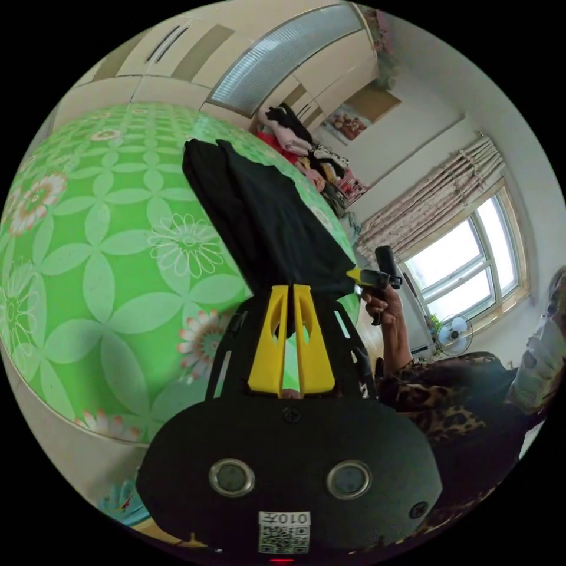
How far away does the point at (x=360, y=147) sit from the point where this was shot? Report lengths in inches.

around 61.2 inches

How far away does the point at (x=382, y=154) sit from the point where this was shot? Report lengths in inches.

around 57.7 inches

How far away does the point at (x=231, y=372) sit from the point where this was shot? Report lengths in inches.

around 2.6 inches

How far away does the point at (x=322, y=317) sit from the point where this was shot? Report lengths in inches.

around 3.7 inches

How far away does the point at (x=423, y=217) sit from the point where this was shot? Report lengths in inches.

around 55.0 inches

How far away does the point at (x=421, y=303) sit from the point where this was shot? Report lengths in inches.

around 84.3 inches

